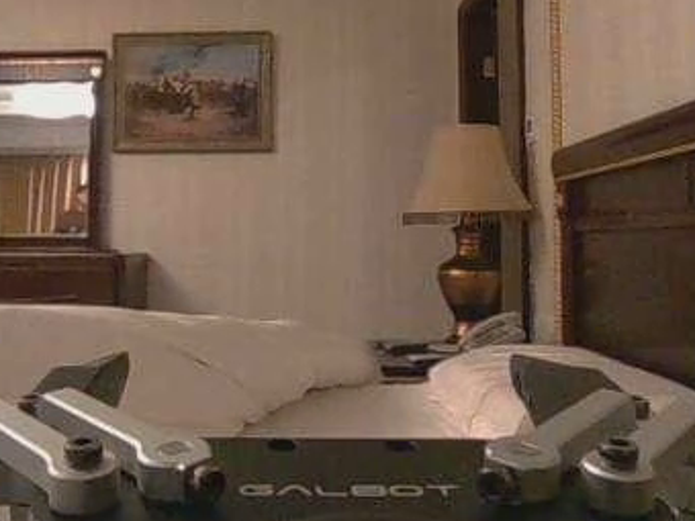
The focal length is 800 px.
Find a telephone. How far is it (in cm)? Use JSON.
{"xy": [503, 327], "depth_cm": 227.7}
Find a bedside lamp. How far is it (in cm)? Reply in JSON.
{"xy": [467, 188], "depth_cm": 246.0}
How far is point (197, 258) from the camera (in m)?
3.856
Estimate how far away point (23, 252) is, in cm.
344.4
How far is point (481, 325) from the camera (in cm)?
232.9
